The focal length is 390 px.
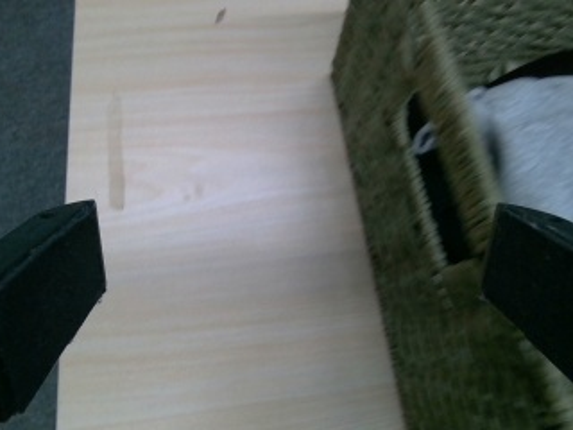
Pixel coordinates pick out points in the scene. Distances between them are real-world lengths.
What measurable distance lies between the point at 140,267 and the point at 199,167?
74 mm

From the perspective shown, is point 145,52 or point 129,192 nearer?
point 129,192

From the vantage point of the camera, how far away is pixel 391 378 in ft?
0.729

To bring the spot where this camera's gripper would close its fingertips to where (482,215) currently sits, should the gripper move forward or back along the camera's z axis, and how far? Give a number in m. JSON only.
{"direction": "forward", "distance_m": 0.025}

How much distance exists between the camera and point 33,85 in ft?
3.154

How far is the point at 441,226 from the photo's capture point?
0.727 ft

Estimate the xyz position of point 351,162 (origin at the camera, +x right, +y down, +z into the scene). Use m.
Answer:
(0.043, -0.035, 0.260)

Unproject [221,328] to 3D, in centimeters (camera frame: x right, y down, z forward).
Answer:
(-3.8, 6.5, 22.1)

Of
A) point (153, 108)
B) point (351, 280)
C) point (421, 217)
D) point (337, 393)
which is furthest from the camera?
point (153, 108)

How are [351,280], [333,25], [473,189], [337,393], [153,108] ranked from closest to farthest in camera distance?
[473,189], [337,393], [351,280], [153,108], [333,25]

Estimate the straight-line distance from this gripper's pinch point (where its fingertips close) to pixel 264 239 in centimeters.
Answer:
13.2

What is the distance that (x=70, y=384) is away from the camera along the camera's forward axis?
7.99 inches

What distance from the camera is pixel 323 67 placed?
0.953 feet

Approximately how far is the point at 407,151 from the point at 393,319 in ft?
0.306

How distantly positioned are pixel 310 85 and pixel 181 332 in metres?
0.190

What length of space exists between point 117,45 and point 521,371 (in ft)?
1.006

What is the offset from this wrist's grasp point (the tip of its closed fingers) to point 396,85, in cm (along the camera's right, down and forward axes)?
(4.9, -6.5, 7.8)

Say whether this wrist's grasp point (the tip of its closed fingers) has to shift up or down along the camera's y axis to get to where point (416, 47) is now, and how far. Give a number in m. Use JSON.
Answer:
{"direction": "up", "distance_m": 0.072}

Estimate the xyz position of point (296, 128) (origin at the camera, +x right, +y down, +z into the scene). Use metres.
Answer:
(0.006, -0.060, 0.270)

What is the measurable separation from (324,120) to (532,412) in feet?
0.664

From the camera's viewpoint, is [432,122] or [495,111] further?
[495,111]

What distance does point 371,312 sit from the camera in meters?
0.233

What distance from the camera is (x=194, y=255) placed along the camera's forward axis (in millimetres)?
233

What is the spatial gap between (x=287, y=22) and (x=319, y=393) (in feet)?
0.865

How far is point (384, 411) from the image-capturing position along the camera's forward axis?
21.6cm

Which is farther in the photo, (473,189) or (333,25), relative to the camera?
(333,25)

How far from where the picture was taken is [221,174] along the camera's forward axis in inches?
9.96
